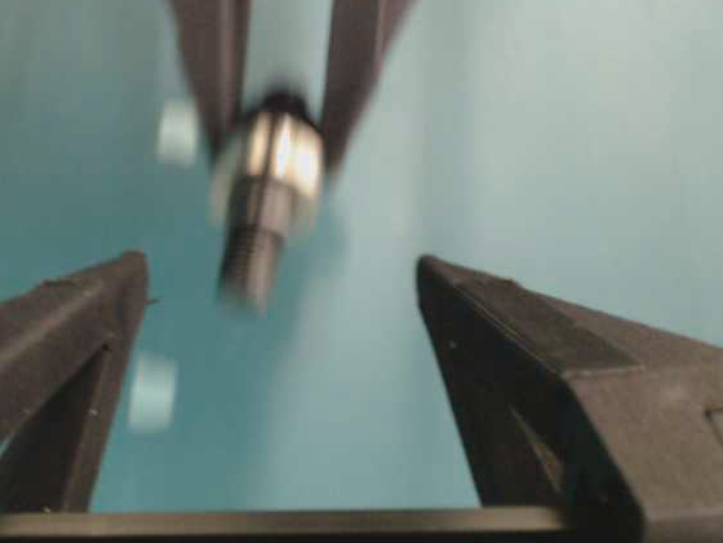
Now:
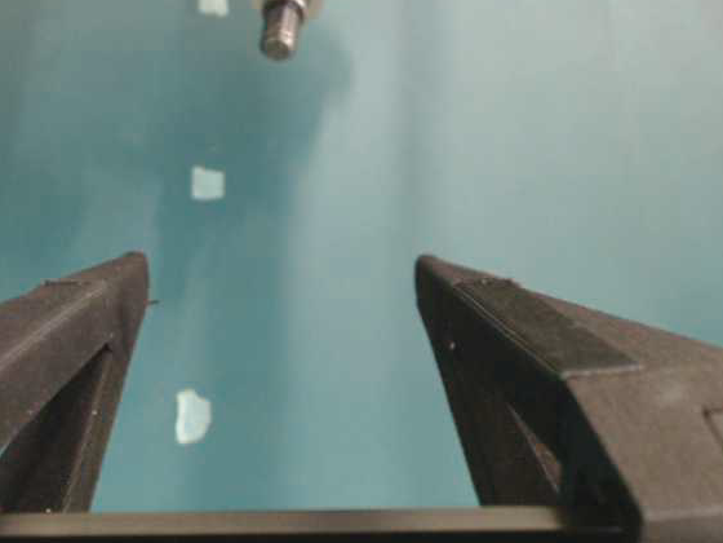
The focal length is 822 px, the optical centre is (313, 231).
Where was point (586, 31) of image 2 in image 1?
[655, 156]
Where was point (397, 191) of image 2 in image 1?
[406, 380]
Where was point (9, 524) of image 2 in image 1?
on the gripper
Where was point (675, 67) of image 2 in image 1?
out of view
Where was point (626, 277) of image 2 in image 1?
hidden
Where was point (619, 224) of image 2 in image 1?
hidden
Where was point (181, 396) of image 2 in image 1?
out of view
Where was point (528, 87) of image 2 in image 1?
[581, 231]
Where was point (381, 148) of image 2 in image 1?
[388, 314]
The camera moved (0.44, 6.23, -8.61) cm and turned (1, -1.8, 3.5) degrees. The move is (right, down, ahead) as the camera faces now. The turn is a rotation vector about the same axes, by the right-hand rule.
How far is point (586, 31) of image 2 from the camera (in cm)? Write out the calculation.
Match in image 1: (655, 156)
Lens distortion: small
Without the rotation = (655, 156) rotated by (-1, 1.8, -3.5) degrees = (680, 148)
Parallax in y = 148 − 31 = 117 px
Pixels from centre = 148 − 231 = -83 px
Depth = (focal length × move down − pixels from centre × move ahead) / parallax = (822 × 6.23 − (-83) × (-8.61)) / 117 = (5121.06 − 714.63) / 117 = 4406.43 / 117 = 37.7 cm
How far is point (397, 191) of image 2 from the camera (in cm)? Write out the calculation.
Match in image 1: (406, 380)
Lens distortion: small
Without the rotation = (406, 380) rotated by (-1, 1.8, -3.5) degrees = (442, 389)
Parallax in y = 389 − 191 = 198 px
Pixels from centre = 389 − 231 = 158 px
Depth = (focal length × move down − pixels from centre × move ahead) / parallax = (822 × 6.23 − 158 × (-8.61)) / 198 = (5121.06 − (-1360.38)) / 198 = 6481.44 / 198 = 32.7 cm
